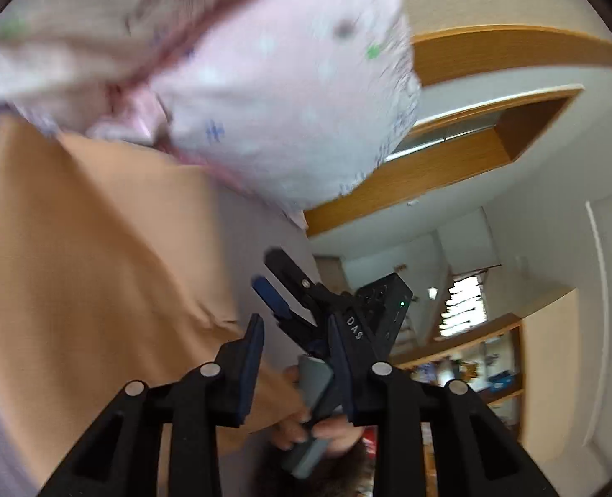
Input: the depth at the point at x=331, y=224? In centimeters, please.
Output: 171.1
Input: Find the distance between the point at x=128, y=254 and the point at x=254, y=361. In centimeters, please.
Output: 14.0
Input: I'm trying to tell which is farther from the camera, the point at x=254, y=361 or the point at x=128, y=254.
Output: point at x=128, y=254
Input: Could you estimate how far the point at x=127, y=339 is from the camera? In centimeters, please.
Output: 13.7
Input: What depth does the camera see the point at x=361, y=208 at? In centimeters, please.
Output: 165.0
Input: Compare the depth of the point at x=462, y=149 and the point at x=119, y=86; which is closer to the camera?
Output: point at x=119, y=86
